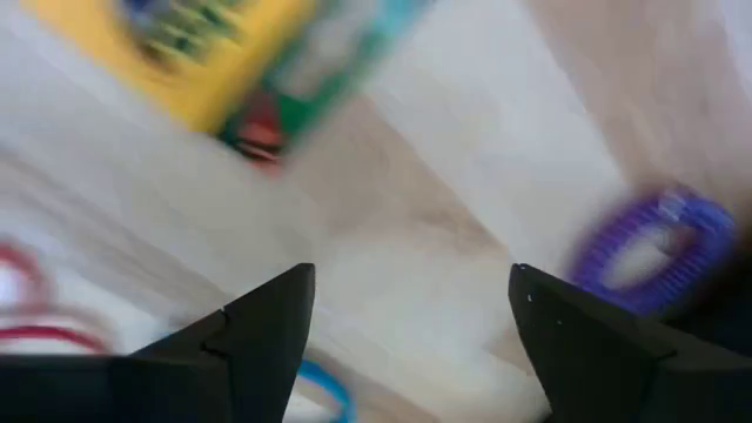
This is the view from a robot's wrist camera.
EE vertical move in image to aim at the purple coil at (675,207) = Up
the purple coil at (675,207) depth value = 4.8 inches
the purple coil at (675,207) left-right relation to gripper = Right
